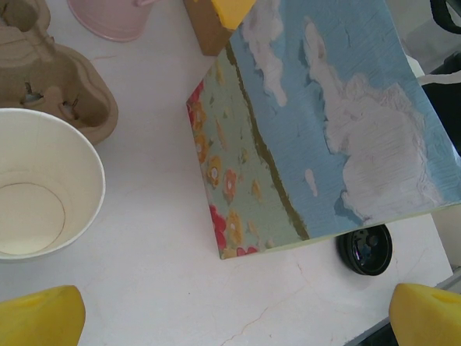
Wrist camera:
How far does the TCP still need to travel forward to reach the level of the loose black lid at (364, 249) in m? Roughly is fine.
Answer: Roughly 0.32 m.
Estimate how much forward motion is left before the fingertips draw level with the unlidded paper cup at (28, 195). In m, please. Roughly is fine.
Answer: Roughly 0.16 m.
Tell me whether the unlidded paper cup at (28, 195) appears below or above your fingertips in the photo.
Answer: Above.
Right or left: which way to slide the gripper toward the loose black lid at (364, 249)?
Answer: Right.
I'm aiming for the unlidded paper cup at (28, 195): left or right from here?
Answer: Left.
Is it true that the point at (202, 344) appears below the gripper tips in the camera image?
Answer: Yes.
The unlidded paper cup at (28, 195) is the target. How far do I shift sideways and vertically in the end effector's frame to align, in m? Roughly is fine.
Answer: Left by 0.17 m and down by 0.05 m.
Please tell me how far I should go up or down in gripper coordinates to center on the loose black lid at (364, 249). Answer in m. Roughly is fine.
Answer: Down by 0.23 m.
